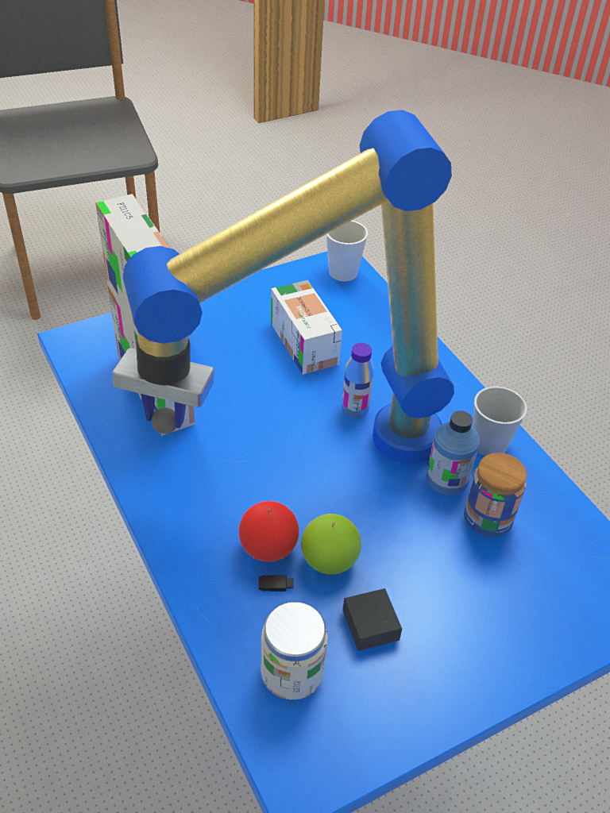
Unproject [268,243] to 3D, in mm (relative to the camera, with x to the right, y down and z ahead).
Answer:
(-41, -183, 1001)

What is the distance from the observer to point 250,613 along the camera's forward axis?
114.1 cm

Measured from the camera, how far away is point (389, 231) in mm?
1054

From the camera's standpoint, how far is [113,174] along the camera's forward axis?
2403 mm

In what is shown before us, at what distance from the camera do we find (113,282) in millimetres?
1312

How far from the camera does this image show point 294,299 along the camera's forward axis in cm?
146.9

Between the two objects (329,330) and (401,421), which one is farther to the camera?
(329,330)

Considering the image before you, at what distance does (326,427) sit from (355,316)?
0.901ft

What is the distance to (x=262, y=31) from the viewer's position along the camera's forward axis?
3278mm

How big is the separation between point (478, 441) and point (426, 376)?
0.120 m

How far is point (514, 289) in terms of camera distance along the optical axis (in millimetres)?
2851

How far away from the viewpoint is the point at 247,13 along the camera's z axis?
4.280m

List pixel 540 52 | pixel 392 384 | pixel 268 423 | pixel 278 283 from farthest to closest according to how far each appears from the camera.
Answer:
pixel 540 52
pixel 278 283
pixel 268 423
pixel 392 384

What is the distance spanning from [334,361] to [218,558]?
0.419 m

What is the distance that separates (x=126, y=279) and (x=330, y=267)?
25.28 inches

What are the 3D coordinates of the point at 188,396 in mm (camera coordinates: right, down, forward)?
(-144, -12, 1105)

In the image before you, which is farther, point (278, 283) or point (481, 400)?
point (278, 283)
